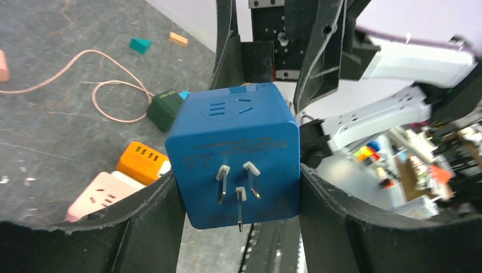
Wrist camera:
To slide the dark green cube plug toward the centre of the photo, which side of it should I push, left or right?
left
In a nearest-first ordering of the orange power strip and the blue adapter by distance from the camera, would placing the blue adapter first be wrong or correct?
correct
Sweeping upward from the bottom border of the picture, would the dark green cube plug be reached before the orange power strip?
no
If the camera swivels sideways, in which direction, left or right, does the dark green cube plug get centred before it is lost?
left
A robot computes the horizontal offset from the blue adapter to the orange power strip in image pixels, with x increasing rightward. Is that offset positive or negative?
negative
If the left and right halves of the photo were swapped, would the orange power strip end up in the right half?
yes
